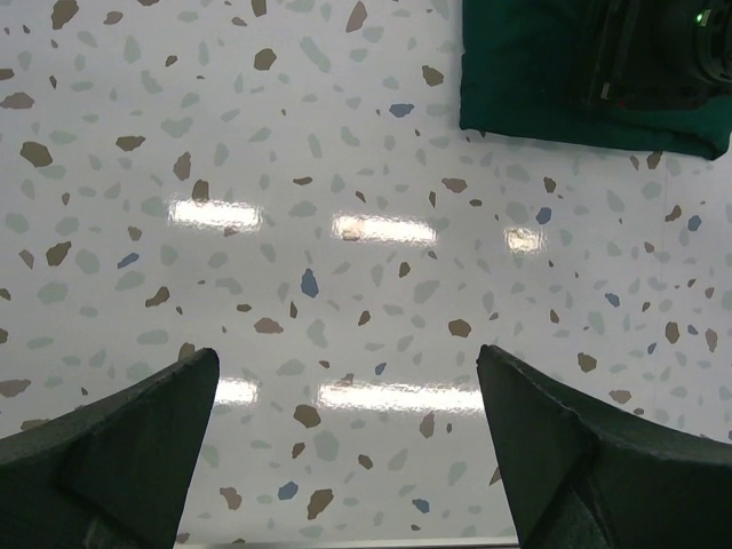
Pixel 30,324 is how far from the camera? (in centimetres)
approximately 30.4 centimetres
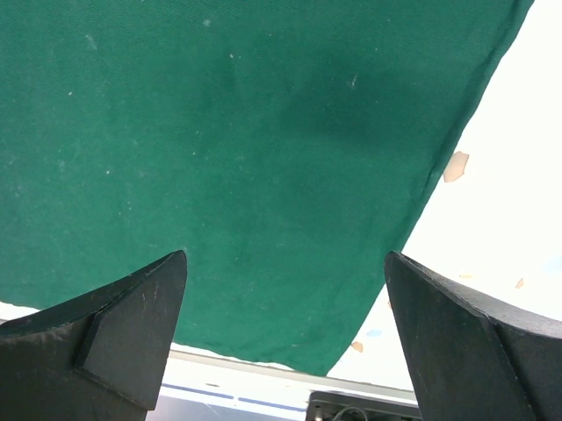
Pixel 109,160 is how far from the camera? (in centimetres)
approximately 20.5 centimetres
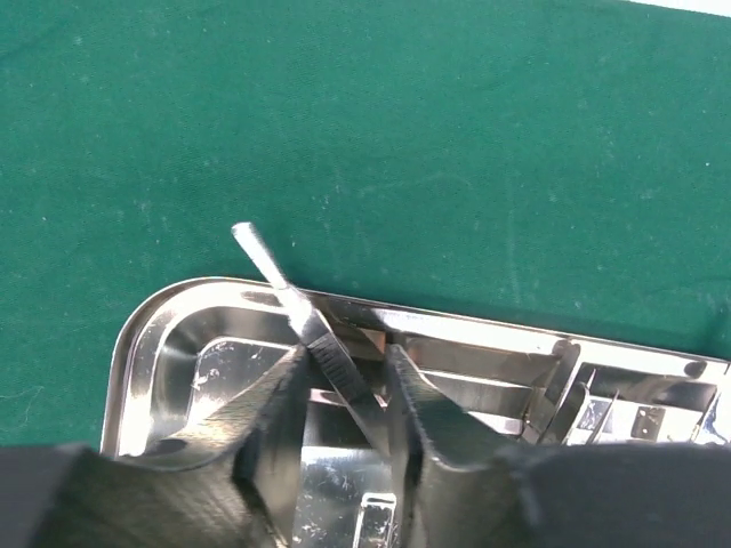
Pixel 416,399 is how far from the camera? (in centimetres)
approximately 9.6 centimetres
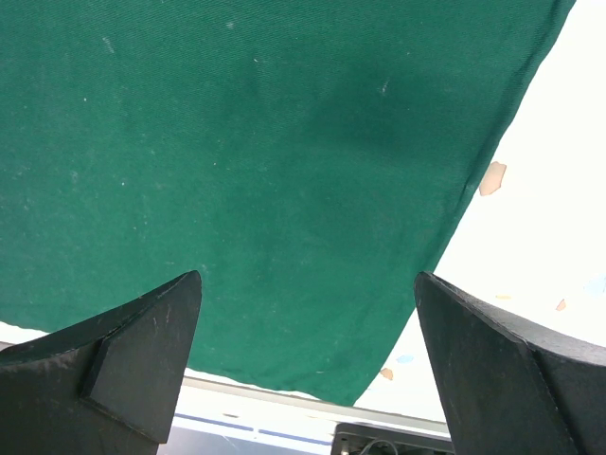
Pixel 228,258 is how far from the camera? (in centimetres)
approximately 24.4 centimetres
